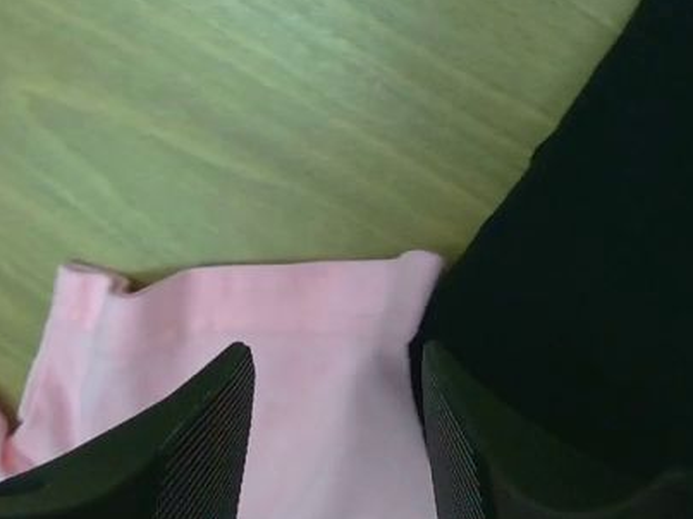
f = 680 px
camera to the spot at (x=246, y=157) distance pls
The depth is 21.1 cm.
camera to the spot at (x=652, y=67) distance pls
The depth is 15.4 cm.
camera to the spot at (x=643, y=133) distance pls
The depth is 15.6 cm.
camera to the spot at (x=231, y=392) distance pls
The depth is 11.4 cm.
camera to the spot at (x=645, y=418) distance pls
The depth is 16.5 cm.
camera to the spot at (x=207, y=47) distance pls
The depth is 20.7 cm.
